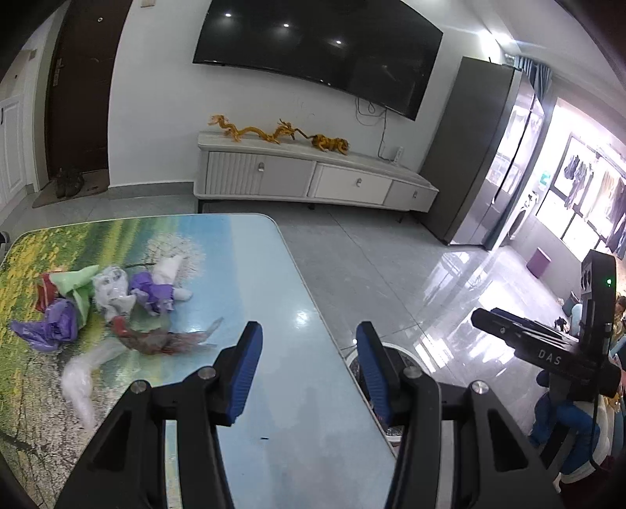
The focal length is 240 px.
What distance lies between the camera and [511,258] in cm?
246.2

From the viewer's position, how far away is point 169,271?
254mm

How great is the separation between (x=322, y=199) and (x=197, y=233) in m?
1.165

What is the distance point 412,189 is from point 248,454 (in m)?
1.863

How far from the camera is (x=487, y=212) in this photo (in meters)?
1.739

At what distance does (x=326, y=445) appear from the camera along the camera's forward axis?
176mm

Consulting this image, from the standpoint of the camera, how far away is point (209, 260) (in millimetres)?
321

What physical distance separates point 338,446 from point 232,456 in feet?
0.320

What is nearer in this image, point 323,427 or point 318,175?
point 323,427

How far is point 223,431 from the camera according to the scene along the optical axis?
0.164 metres

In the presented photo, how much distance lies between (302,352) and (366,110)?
1.673 m

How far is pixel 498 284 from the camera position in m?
1.649

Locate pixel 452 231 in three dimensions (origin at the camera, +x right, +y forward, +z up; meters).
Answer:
(1.201, 1.745, 0.270)

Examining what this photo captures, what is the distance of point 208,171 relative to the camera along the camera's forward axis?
103.6 cm

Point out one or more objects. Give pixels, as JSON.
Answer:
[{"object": "white bag", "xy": [80, 381]}, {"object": "trash bin", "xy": [391, 350]}]

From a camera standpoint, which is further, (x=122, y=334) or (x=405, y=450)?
(x=122, y=334)

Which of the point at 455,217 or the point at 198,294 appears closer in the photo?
the point at 198,294

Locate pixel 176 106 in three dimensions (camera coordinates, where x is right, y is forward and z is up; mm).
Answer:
(-730, 959, 863)
